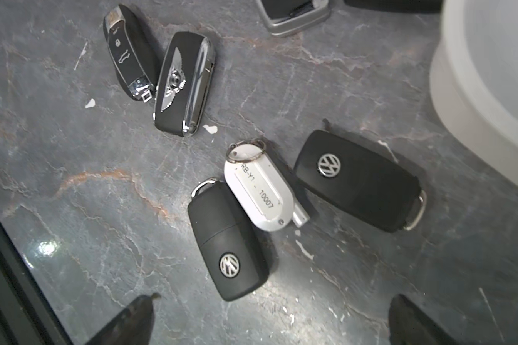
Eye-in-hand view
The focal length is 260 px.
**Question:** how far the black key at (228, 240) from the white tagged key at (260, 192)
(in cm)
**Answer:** 3.3cm

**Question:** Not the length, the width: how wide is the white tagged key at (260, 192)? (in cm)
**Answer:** 3.1cm

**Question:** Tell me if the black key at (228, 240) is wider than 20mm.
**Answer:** yes

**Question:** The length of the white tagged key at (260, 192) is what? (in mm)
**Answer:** 57mm

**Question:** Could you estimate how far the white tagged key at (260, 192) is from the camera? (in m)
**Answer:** 0.155m

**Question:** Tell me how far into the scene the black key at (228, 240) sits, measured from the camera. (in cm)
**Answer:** 15.3cm

